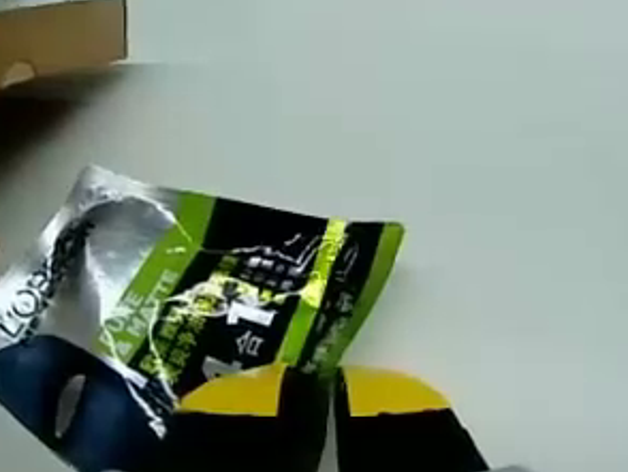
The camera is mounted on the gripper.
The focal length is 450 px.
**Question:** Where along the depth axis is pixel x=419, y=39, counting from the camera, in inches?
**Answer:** 8.7

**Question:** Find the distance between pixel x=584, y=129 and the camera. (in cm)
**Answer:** 16.7

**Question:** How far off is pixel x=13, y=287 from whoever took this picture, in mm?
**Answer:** 174

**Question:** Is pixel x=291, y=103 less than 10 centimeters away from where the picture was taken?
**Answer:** no

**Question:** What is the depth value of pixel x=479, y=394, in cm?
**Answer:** 12.2

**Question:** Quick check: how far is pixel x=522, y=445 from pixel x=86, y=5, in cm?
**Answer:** 27.7

